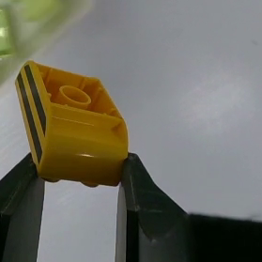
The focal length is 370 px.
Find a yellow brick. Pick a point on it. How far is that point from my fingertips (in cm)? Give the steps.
Where the fingertips would meet: at (71, 163), depth ≈ 14.9 cm
Yellow brick: at (72, 132), depth ≈ 12.7 cm
Forward = object depth - fingertip depth = 12.7 - 14.9 = -2.2 cm
Right of the fingertips ≈ 0.1 cm
Down from the fingertips ≈ -1.3 cm
Total distance = √(forward² + right² + down²) = √((-2.2)² + 0.1² + (-1.3)²) = 2.6 cm
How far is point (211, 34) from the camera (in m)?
0.292
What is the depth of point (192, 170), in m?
0.320
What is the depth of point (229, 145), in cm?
31.9
